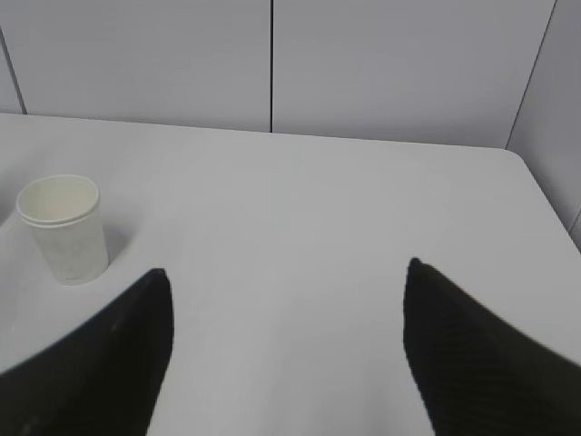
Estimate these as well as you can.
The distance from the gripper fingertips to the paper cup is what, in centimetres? roughly 40.0 centimeters
